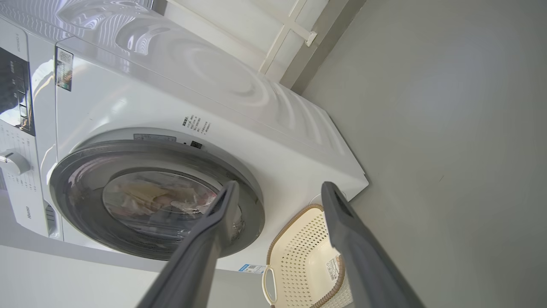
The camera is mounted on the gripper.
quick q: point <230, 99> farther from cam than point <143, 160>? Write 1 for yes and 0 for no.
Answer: 1
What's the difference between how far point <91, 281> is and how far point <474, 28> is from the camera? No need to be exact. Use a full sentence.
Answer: Relative to point <474, 28>, point <91, 281> is further back by 1072 mm.
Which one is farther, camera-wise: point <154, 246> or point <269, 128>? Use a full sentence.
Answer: In terms of distance to the camera, between point <154, 246> and point <269, 128> the larger belongs to point <154, 246>.
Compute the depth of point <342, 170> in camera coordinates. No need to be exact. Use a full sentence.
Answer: Along the camera's viewing axis, point <342, 170> is 523 mm out.
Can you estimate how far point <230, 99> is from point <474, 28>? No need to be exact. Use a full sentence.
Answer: The Euclidean distance from point <474, 28> to point <230, 99> measures 588 mm.
